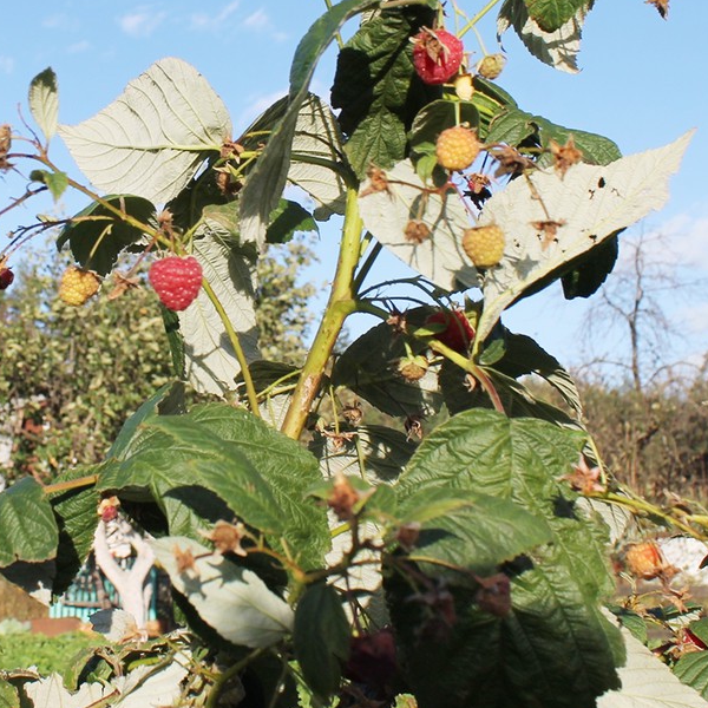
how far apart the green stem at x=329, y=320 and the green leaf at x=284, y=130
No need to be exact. 98 millimeters
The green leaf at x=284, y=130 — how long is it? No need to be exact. 93 millimeters
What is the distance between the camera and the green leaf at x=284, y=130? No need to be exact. 605 millimeters
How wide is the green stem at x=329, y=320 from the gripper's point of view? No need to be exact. 8 millimeters
